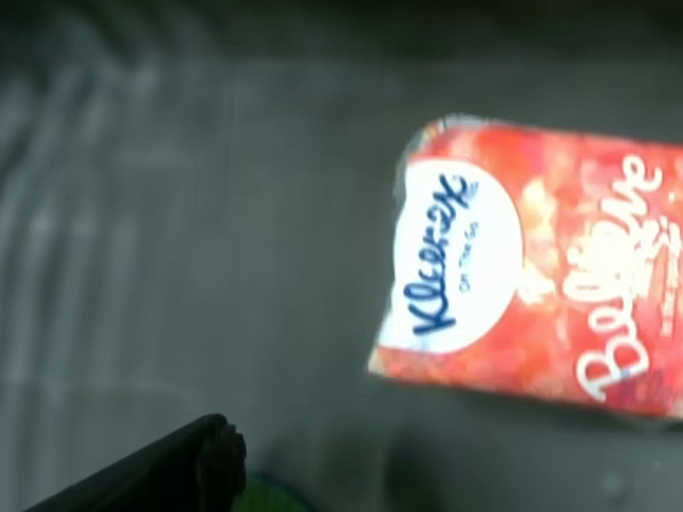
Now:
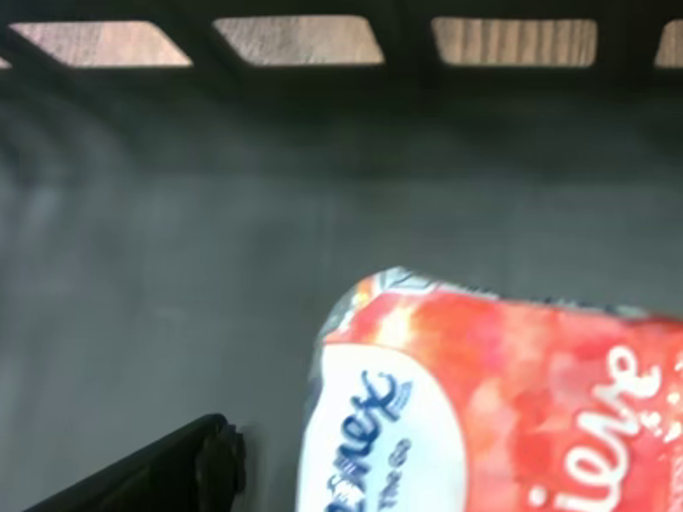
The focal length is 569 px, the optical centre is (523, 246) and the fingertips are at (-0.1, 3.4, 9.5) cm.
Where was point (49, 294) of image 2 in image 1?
[158, 159]
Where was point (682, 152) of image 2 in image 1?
[679, 35]
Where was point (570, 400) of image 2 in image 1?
[596, 192]
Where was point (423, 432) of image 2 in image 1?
[488, 216]
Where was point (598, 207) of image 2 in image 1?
[610, 79]
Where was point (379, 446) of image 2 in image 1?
[456, 226]
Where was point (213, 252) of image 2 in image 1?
[294, 122]
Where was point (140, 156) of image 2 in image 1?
[228, 43]
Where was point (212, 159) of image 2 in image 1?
[290, 46]
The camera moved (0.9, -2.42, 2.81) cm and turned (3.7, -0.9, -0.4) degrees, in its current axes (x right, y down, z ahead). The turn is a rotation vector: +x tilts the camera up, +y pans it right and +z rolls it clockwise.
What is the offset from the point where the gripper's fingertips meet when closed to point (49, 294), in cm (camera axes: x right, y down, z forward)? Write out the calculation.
Same point in image 1: (158, 159)
Lens distortion: small
With the camera's turn undone = (158, 159) rotated by (-3.7, 0.9, 0.4) degrees = (174, 194)
Parallax in x = 174 − 49 = 125 px
Pixels from centre = 174 − 523 = -349 px
Depth = (focal length × move right − pixels from centre × move ahead) ÷ parallax = (569 × 0.9 − (-349) × 2.81) ÷ 125 = (512.1 − (-980.69)) ÷ 125 = 1492.79 ÷ 125 = 11.9 cm
Right of the camera ≈ -10.1 cm
Down from the camera ≈ 1.0 cm
Offset = (right, down, depth) − fingertips = (-10.1, 1.0, 11.9) − (-0.1, 3.4, 9.5) = (-10.0, -2.4, 2.4) cm
If I closed now, would that point be between the fingertips? no
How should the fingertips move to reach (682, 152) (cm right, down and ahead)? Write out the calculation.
Same point in image 1: (679, 35)
Lens distortion: small
With the camera's turn undone = (679, 35) rotated by (-3.7, 0.9, 0.4) degrees = (687, 76)
Parallax in y = 76 − 152 = -76 px
Pixels from centre = 76 − 246 = -170 px
Depth = (focal length × move down − pixels from centre × move ahead) ÷ parallax = (569 × (-2.42) − (-170) × 2.81) ÷ (-76) = (-1376.98 − (-477.7)) ÷ (-76) = -899.28 ÷ (-76) = 11.8 cm
Right of the camera = (x − centre x) × depth ÷ focal length = (682 − 523) × 11.8 ÷ 569 = 3.3 cm
Down from the camera = (y − centre y) × depth ÷ focal length = (152 − 246) × 11.8 ÷ 569 = -1.9 cm
Offset = (right, down, depth) − fingertips = (3.3, -1.9, 11.8) − (-0.1, 3.4, 9.5) = (3.4, -5.3, 2.3) cm
If I closed now, would that point be between the fingertips? no
